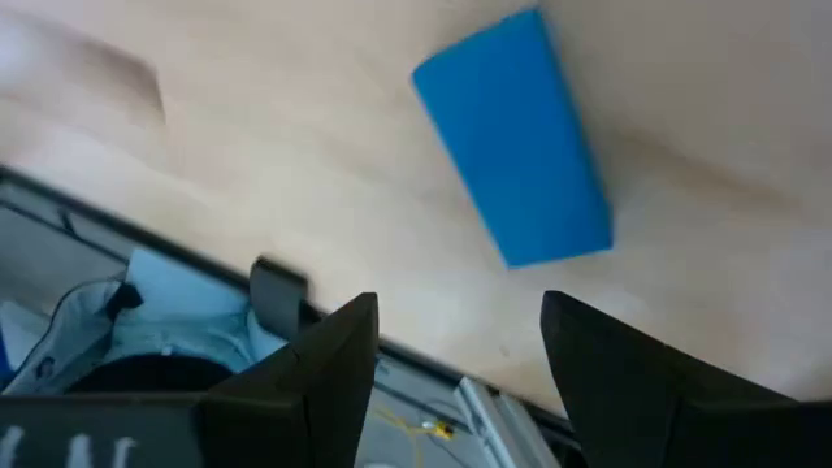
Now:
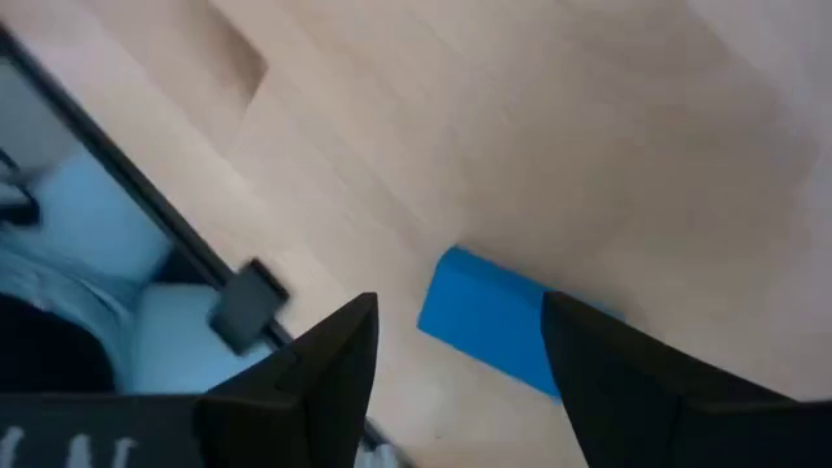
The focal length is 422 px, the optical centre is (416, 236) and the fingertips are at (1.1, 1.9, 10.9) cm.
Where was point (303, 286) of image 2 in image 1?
[310, 264]
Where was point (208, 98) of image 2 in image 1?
[133, 128]
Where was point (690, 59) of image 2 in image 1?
out of view
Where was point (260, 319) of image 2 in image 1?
[293, 309]
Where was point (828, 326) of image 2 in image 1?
out of view
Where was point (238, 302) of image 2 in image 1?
[266, 301]
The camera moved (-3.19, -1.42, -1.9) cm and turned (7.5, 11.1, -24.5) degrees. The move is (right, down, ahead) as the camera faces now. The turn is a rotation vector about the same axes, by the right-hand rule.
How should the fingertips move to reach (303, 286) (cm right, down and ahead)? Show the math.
Same point in image 1: (310, 264)
Lens distortion: small
Without the rotation = (310, 264) rotated by (-7.5, -11.1, 24.5) degrees = (204, 254)
Shift in x = 204 - 303 = -99 px
Pixels from centre = 204 - 416 = -212 px
Depth = (focal length · move right - pixels from centre · move ahead) / shift = (422 · (-3.19) - (-212) · (-1.9)) / (-99) = (-1346.18 - 402.8) / (-99) = -1748.98 / (-99) = 17.7 cm
Right of the camera = (x - centre x) · depth / focal length = (303 - 416) · 17.7 / 422 = -4.7 cm
Down from the camera = (y - centre y) · depth / focal length = (286 - 236) · 17.7 / 422 = 2.1 cm
Offset = (right, down, depth) - fingertips = (-4.7, 2.1, 17.7) - (1.1, 1.9, 10.9) = (-5.8, 0.2, 6.8) cm
If I closed now, would that point be between the fingertips? no
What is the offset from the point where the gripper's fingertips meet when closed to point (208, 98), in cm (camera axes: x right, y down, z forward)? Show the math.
Same point in image 1: (133, 128)
Lens distortion: small
Without the rotation = (133, 128) rotated by (-7.5, -11.1, 24.5) degrees = (87, 37)
Shift in x = 87 - 208 = -121 px
Pixels from centre = 87 - 416 = -329 px
Depth = (focal length · move right - pixels from centre · move ahead) / shift = (422 · (-3.19) - (-329) · (-1.9)) / (-121) = (-1346.18 - 625.1) / (-121) = -1971.28 / (-121) = 16.3 cm
Right of the camera = (x - centre x) · depth / focal length = (208 - 416) · 16.3 / 422 = -8.0 cm
Down from the camera = (y - centre y) · depth / focal length = (98 - 236) · 16.3 / 422 = -5.3 cm
Offset = (right, down, depth) - fingertips = (-8.0, -5.3, 16.3) - (1.1, 1.9, 10.9) = (-9.1, -7.2, 5.4) cm
If I closed now, would that point be between the fingertips? no
